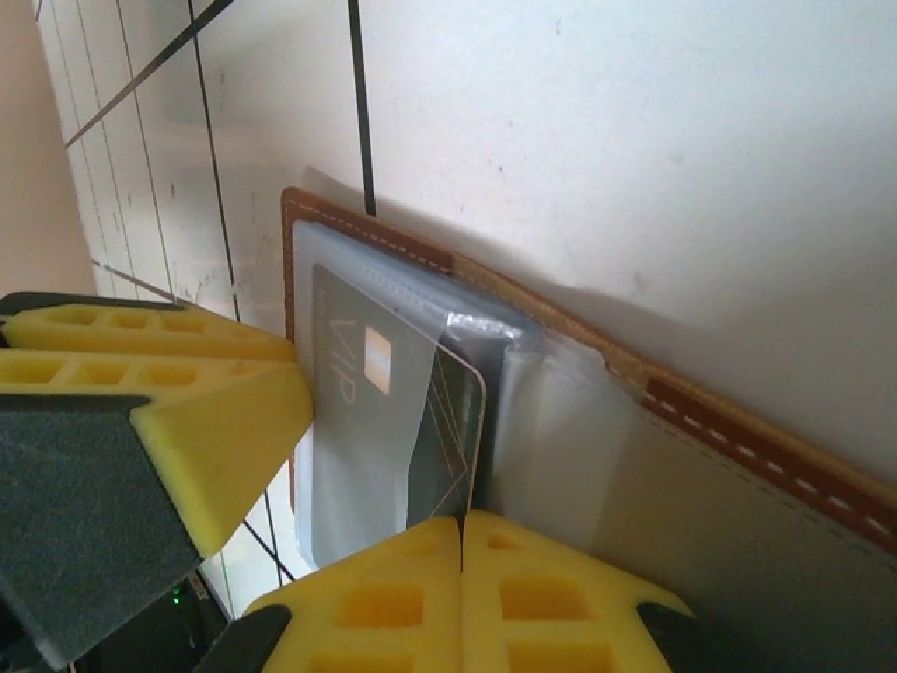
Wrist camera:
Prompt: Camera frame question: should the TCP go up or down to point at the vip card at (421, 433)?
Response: Up

